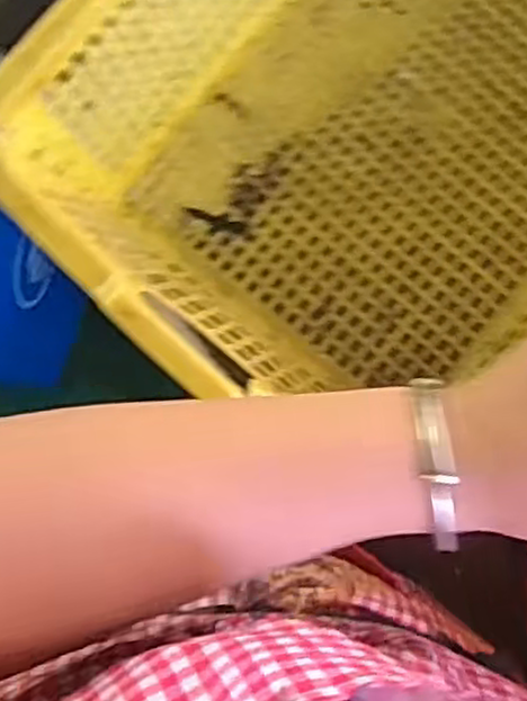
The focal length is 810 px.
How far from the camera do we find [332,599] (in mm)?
395

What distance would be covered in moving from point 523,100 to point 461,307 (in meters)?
0.165

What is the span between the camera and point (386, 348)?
58.2cm

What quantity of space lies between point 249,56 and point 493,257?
0.229 metres

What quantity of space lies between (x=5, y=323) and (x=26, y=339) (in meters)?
0.041

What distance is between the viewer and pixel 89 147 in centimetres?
54.7

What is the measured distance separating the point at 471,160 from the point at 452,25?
103 mm

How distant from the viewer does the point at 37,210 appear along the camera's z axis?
0.476 meters

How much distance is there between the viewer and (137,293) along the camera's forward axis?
0.467 metres

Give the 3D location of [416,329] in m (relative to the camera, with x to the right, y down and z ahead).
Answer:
(0.113, -0.015, 0.581)

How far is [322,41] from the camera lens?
0.608 metres

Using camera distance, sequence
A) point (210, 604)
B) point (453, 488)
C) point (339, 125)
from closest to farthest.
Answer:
point (453, 488), point (210, 604), point (339, 125)

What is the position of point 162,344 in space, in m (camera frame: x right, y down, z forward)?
(-0.051, -0.002, 0.454)

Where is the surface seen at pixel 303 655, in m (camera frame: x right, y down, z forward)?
(0.011, 0.082, 0.214)

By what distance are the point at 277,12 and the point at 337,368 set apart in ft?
0.869

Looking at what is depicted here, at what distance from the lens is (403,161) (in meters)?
0.596

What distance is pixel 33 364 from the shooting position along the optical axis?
1.222 meters

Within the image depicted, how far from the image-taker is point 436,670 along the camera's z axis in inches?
10.10

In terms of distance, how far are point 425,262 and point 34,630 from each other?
16.17 inches

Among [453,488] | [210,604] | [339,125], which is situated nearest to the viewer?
[453,488]

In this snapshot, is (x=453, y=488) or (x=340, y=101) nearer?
(x=453, y=488)

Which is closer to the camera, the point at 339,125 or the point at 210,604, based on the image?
the point at 210,604
